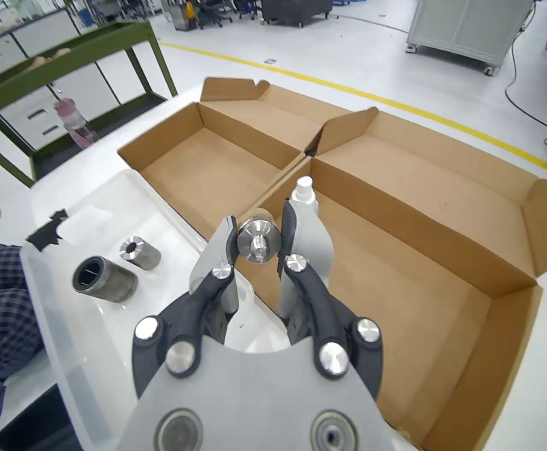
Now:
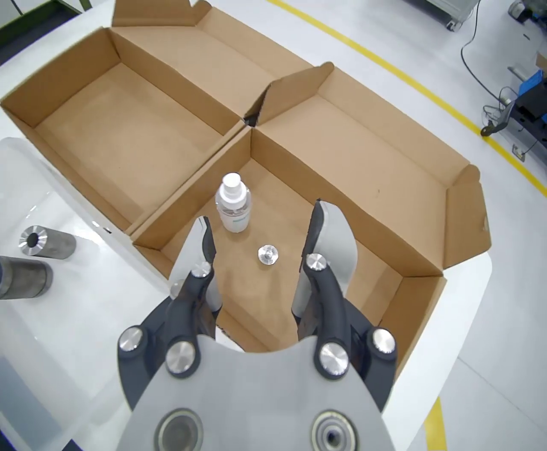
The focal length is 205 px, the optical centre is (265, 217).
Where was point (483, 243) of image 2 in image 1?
out of view
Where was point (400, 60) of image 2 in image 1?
[441, 109]
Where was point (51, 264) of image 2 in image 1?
[138, 274]
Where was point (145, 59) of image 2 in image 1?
[226, 120]
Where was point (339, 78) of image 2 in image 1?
[384, 119]
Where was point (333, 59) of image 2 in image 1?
hidden
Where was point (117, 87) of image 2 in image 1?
[202, 143]
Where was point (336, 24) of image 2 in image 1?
[373, 90]
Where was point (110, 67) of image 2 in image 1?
[198, 131]
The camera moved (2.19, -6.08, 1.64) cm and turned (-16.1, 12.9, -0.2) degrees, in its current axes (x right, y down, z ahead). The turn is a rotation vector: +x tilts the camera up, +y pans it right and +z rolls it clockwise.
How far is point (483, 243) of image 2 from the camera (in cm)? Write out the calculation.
In image 1: out of view, so can't triangulate
Depth by eye ~ 22.5 cm
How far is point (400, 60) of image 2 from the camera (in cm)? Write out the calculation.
In image 1: (441, 109)
Lens distortion: too large to triangulate
Depth by eye ~ 142.5 cm
